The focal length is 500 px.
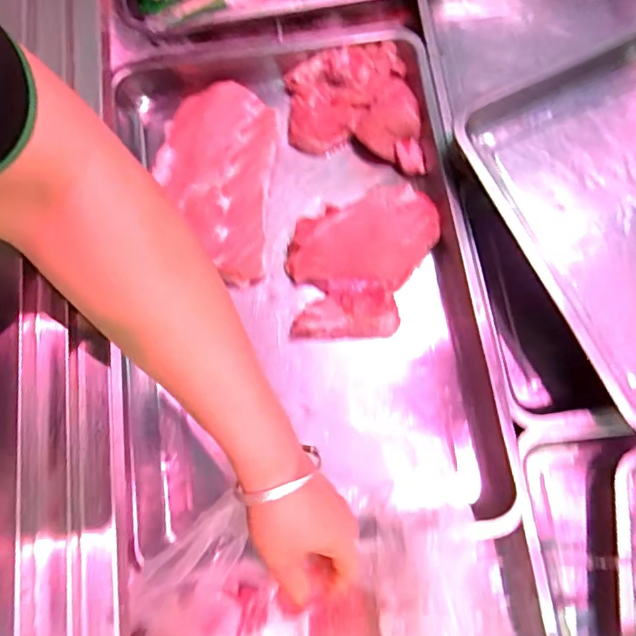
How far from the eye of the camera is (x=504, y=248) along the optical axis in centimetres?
60.1

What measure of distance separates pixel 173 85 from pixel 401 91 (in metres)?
0.290

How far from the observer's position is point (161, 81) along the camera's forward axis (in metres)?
0.644

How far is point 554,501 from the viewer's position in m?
0.543

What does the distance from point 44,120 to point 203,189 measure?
35.1cm

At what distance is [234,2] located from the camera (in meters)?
0.642

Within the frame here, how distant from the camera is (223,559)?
464 mm

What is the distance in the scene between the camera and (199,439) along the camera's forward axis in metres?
0.581

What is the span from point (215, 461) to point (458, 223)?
0.387m

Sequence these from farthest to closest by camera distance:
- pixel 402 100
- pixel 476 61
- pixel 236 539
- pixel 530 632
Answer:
pixel 476 61
pixel 402 100
pixel 530 632
pixel 236 539

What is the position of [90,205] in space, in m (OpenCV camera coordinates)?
(-0.111, -0.055, 0.247)

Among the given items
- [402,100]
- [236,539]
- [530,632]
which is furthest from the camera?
[402,100]

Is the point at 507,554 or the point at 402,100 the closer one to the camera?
the point at 507,554

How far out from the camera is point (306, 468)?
346mm

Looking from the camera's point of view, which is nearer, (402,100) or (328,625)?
(328,625)

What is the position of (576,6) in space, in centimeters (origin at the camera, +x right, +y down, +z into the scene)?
(34.4, -41.5, 67.3)

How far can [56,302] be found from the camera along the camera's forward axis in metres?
0.333

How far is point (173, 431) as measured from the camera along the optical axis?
0.565 meters

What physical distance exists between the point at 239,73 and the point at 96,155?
0.467 meters

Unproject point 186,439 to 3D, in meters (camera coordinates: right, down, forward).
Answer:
(-0.150, 0.138, 0.575)

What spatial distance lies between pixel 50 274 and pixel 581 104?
580mm
